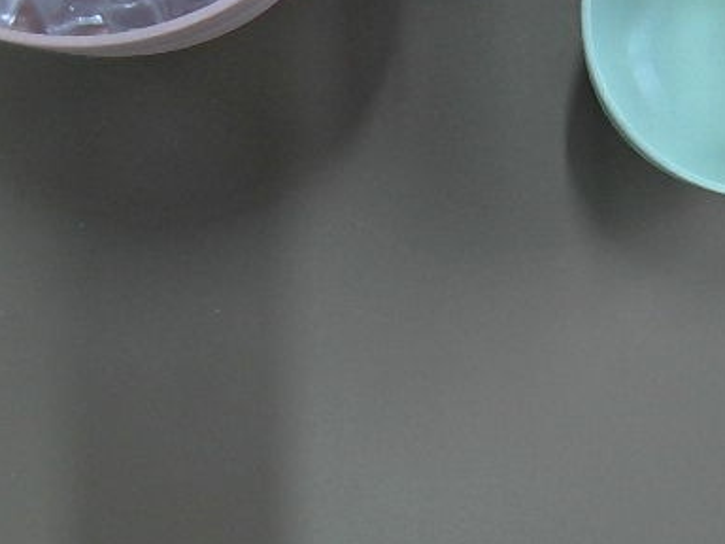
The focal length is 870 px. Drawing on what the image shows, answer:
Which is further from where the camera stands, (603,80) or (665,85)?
(665,85)

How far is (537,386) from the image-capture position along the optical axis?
0.37 metres

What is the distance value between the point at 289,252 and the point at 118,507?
130 mm

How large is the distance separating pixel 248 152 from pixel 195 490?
0.14 meters

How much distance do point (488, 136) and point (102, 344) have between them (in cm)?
18.6

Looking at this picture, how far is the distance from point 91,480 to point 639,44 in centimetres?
29.6

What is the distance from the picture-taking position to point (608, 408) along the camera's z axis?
0.37 meters

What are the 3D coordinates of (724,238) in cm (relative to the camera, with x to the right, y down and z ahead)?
(15.6, -1.4, 36.6)

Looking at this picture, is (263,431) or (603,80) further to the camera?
(263,431)

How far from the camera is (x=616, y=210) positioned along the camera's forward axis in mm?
369

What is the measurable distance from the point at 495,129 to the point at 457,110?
0.02 metres

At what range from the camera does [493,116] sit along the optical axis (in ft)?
1.23

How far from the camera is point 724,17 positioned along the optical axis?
0.36 m

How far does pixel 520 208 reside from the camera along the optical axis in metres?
0.37

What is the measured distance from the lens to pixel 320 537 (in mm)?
371

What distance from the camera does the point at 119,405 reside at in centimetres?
37.8

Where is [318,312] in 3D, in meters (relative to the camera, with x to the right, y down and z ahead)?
(-0.019, 0.017, 0.375)

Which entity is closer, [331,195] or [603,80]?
[603,80]

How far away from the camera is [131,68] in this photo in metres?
0.38

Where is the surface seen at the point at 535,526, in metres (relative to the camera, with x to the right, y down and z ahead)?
(0.074, 0.109, 0.366)

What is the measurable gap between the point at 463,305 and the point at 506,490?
0.268 ft
